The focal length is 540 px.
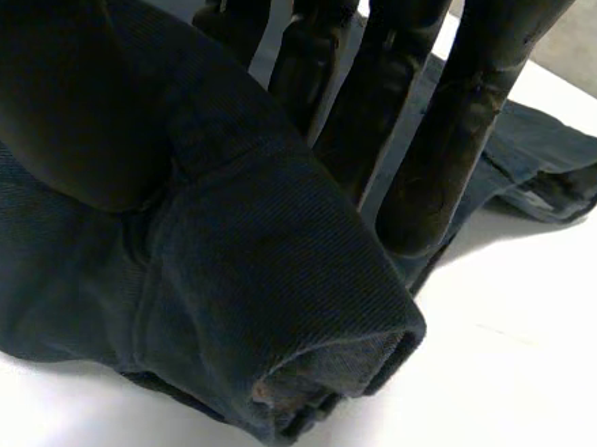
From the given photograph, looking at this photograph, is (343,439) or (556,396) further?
(556,396)

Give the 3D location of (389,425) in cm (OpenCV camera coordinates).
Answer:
(2.7, 6.1, 16.3)

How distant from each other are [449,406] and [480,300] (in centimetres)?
6.7

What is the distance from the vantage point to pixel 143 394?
0.449 ft

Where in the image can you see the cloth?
[267,285]

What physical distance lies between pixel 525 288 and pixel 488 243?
29 millimetres

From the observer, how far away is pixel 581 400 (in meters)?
0.209

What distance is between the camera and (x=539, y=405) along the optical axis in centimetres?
19.7

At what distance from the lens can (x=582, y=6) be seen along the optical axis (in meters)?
0.621

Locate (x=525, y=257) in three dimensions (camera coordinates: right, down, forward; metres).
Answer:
(0.113, 0.017, 0.279)

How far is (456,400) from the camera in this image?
18.3cm

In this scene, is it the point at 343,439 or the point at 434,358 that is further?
the point at 434,358

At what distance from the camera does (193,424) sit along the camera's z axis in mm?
137

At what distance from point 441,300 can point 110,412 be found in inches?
5.54

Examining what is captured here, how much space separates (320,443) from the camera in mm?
149

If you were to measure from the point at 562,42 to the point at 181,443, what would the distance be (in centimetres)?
66.2

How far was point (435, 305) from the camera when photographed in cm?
22.0
